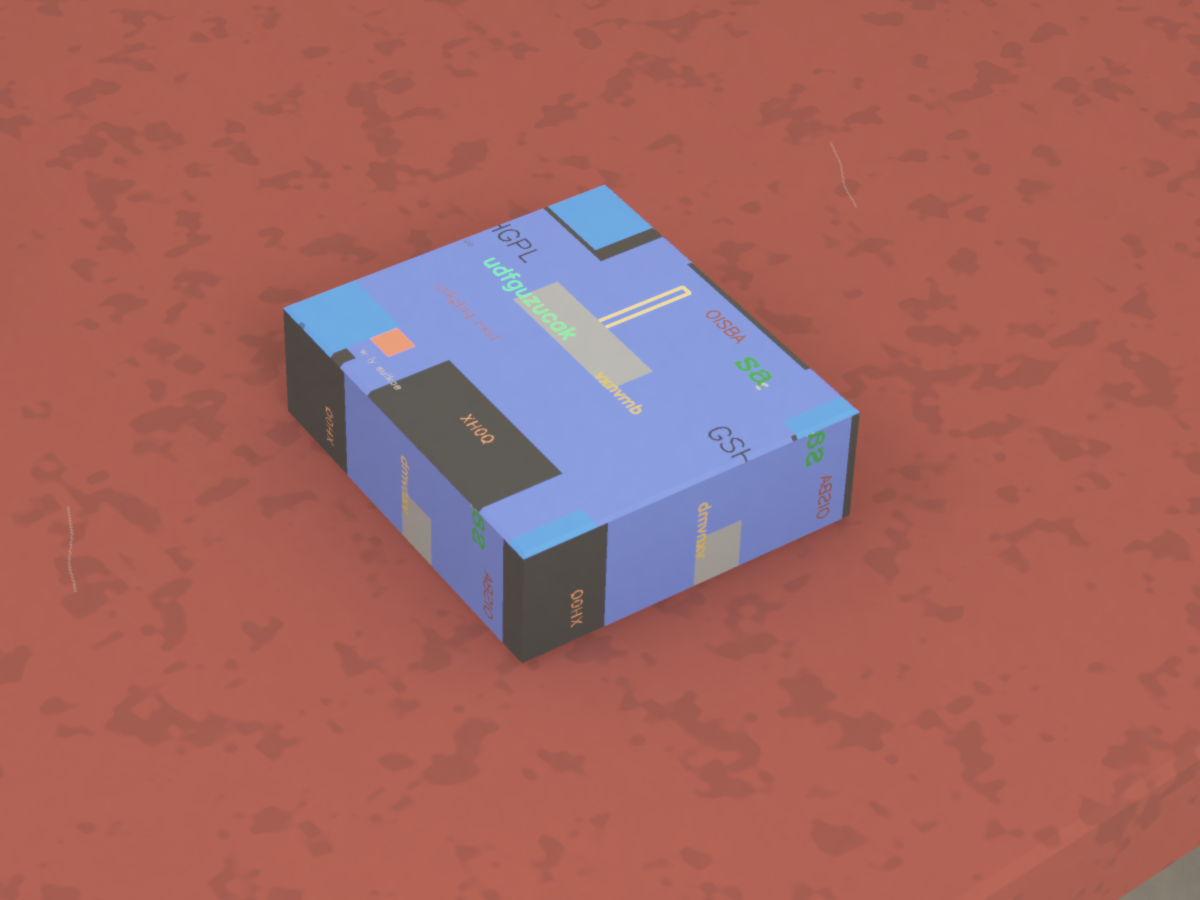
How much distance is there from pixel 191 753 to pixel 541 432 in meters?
0.087

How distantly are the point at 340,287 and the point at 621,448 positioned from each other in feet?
0.233

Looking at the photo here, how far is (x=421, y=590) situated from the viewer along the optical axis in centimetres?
62.2

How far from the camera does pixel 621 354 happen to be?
0.633 meters

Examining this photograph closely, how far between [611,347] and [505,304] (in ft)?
0.078

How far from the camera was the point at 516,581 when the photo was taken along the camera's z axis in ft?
1.957

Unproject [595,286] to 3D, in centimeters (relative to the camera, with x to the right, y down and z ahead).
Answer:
(-0.1, -3.2, 64.9)

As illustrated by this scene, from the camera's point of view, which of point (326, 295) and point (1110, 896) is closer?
point (1110, 896)

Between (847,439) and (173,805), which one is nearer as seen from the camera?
(173,805)

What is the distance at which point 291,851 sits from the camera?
0.572 metres

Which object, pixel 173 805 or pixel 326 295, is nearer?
pixel 173 805

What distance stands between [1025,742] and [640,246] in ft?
0.427

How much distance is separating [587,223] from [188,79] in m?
0.127

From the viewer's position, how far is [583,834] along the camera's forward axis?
577 millimetres

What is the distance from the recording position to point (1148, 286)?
698 mm

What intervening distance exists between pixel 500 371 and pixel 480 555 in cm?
4.1

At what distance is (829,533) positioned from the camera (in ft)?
2.091

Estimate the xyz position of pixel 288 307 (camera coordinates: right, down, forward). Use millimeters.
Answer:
(-60, -27, 642)

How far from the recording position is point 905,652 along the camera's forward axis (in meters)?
0.613

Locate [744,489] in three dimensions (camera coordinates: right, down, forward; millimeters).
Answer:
(27, 7, 616)

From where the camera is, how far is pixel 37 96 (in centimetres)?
73.9
